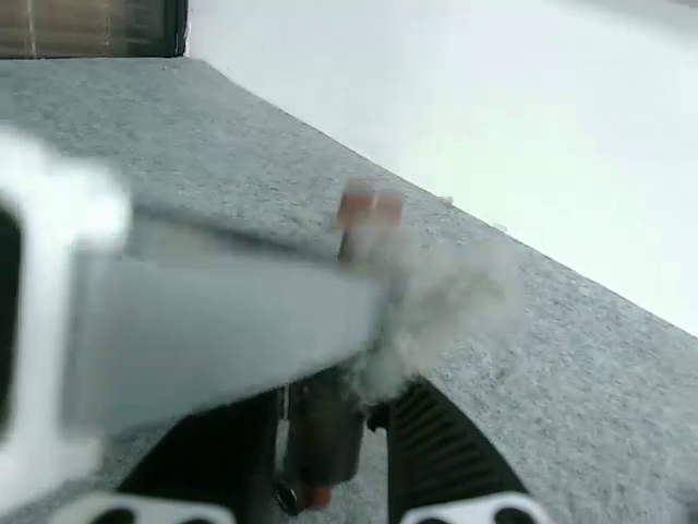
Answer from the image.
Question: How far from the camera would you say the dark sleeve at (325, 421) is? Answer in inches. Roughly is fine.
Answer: I'd say 5 in.

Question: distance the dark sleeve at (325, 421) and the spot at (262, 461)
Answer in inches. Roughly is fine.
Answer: Approximately 1 in.

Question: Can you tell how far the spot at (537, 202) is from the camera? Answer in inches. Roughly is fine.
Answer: Estimated at 17 in.

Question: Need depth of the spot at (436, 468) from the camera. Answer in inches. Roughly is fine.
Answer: Roughly 3 in from the viewpoint.

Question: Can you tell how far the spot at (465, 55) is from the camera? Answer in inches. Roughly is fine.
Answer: Maybe 17 in.

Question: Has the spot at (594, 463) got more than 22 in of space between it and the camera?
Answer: no

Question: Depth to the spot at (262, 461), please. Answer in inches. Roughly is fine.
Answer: The camera is 3 in from the spot at (262, 461).

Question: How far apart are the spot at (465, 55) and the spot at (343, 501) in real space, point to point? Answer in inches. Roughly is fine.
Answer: 15 in or so.

